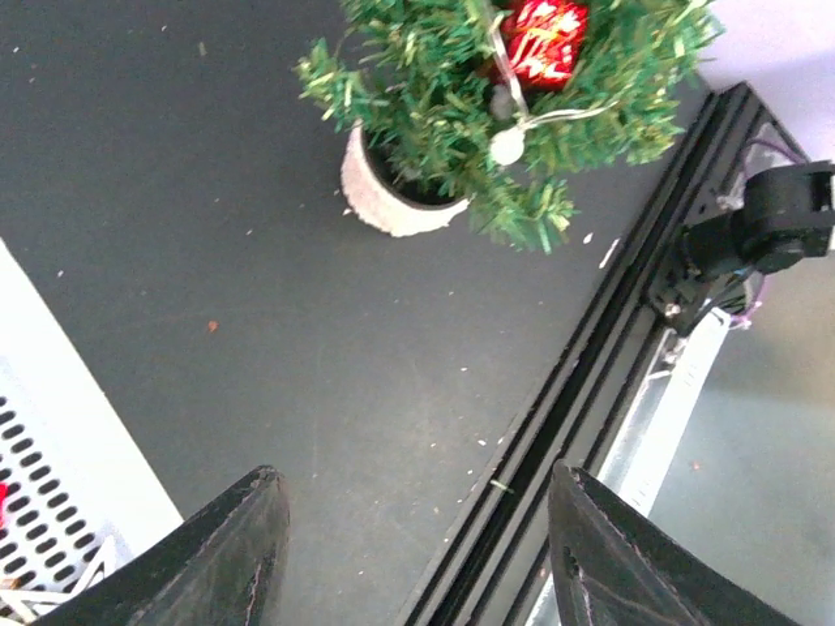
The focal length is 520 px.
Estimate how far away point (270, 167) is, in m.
0.40
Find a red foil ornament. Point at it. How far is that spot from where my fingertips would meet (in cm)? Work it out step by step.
Where the fingertips would meet: pixel (422, 493), depth: about 9.6 cm
Red foil ornament: pixel (543, 31), depth: about 21.7 cm
Forward = object depth - fingertip depth = 21.7 - 9.6 = 12.1 cm
Right of the fingertips: about 5.2 cm
Down from the fingertips: about -15.4 cm
Straight-line distance = sqrt(forward^2 + right^2 + down^2) = sqrt(12.1^2 + 5.2^2 + (-15.4)^2) = 20.3 cm
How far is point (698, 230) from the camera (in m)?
0.54
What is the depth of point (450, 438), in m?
0.42
